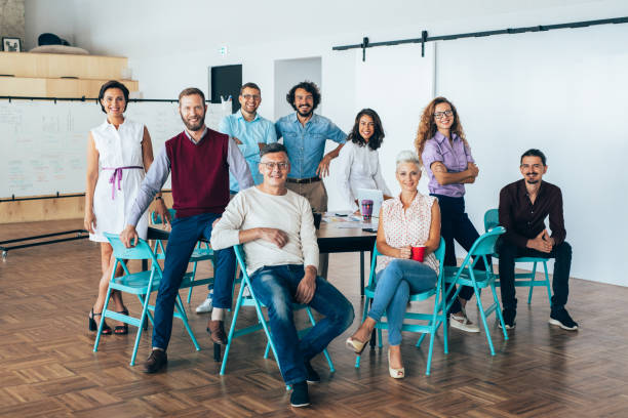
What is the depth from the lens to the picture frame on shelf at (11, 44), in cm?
1393.8
